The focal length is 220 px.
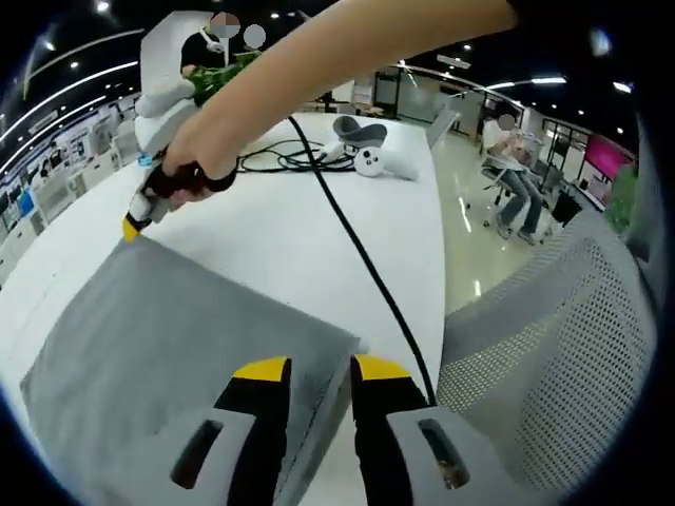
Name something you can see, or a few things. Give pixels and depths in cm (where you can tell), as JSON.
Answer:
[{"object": "white worktop", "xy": [274, 227], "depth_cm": 28.4}, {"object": "mesh chair", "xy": [559, 347]}, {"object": "black cable", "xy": [359, 248]}]

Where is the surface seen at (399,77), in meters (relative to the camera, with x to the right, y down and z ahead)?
(1.825, -4.819, 4.370)

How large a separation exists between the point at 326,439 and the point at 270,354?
0.254 ft

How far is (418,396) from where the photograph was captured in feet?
0.21

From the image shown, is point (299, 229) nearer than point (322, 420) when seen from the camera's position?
No

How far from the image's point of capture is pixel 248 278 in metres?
0.22

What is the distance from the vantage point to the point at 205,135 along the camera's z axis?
0.420 ft

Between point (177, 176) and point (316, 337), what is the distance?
0.20m

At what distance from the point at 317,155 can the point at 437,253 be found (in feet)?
1.27

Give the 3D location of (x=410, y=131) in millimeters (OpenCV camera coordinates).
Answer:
(433, -684, 1028)

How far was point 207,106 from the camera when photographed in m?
0.12

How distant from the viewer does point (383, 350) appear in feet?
0.55

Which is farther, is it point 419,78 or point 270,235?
point 419,78

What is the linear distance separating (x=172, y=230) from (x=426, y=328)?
351 mm

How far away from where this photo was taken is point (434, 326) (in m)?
0.19

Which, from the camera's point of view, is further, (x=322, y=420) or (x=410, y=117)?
(x=410, y=117)

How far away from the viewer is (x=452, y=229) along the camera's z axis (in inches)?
75.14

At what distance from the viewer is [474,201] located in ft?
7.88
